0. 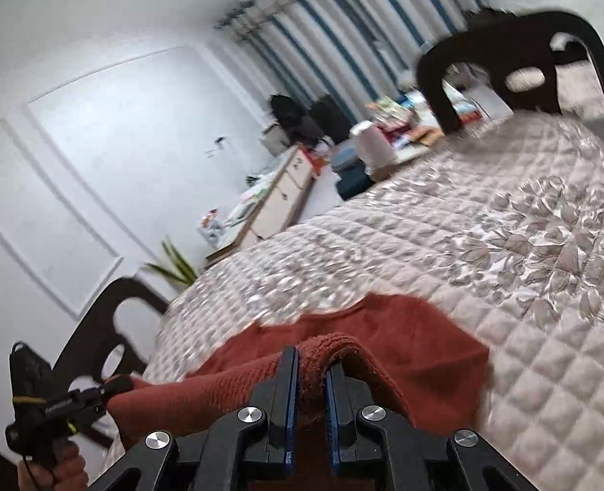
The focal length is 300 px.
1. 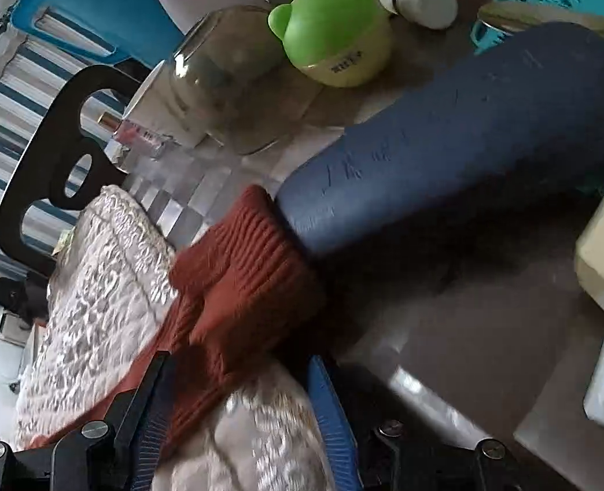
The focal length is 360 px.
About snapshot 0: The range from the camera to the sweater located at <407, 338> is 0.23 m.
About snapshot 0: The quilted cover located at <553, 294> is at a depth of 0.17 m.
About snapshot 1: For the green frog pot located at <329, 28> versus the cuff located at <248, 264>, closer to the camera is the cuff.
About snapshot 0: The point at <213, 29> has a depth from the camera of 3.29 m.
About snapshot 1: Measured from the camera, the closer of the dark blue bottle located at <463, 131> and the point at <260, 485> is the dark blue bottle located at <463, 131>.
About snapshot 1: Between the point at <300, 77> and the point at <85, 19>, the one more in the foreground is the point at <300, 77>.
